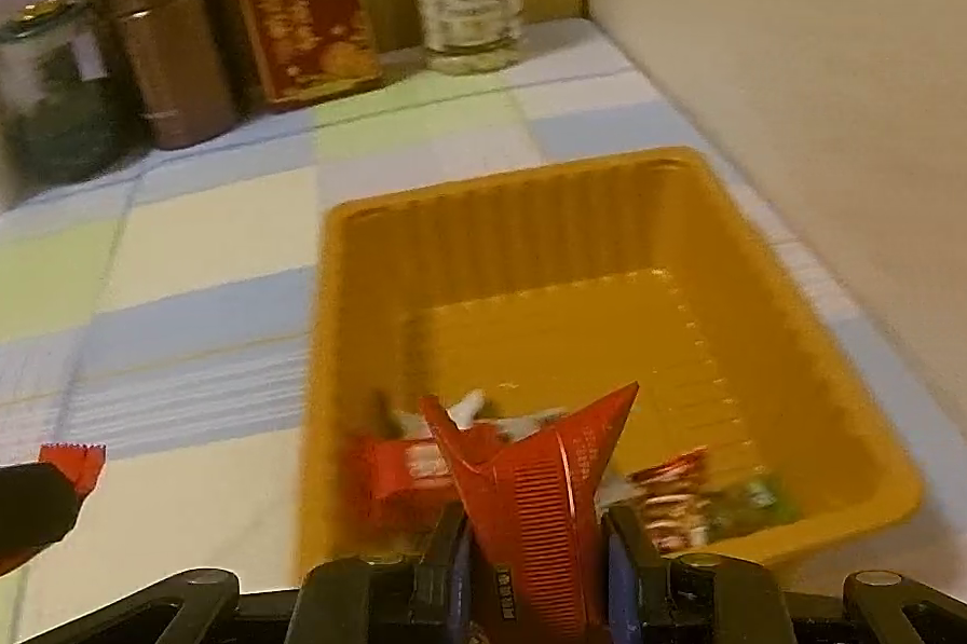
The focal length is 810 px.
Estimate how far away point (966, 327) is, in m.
0.34
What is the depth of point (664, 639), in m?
0.09
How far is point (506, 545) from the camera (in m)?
0.12
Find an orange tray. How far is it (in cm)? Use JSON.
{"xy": [560, 283], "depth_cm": 46.5}
